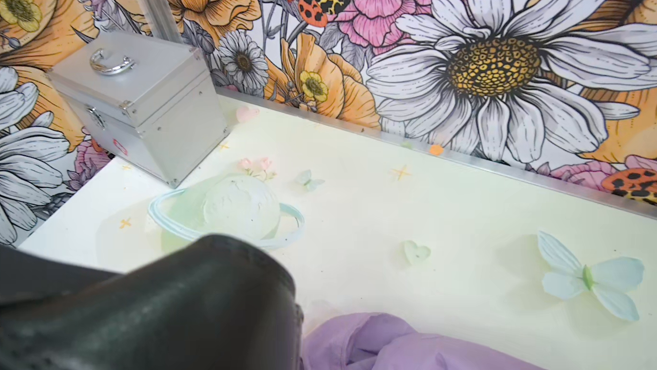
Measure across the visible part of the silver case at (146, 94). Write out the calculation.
True size ≈ 27.5 cm
Opposite edges: (101, 34), (198, 164)
Apparent size = sqrt((198 - 101)^2 + (164 - 34)^2) = 162 px
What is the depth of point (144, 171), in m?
0.60
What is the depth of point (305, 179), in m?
0.53
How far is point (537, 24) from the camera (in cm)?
36.4
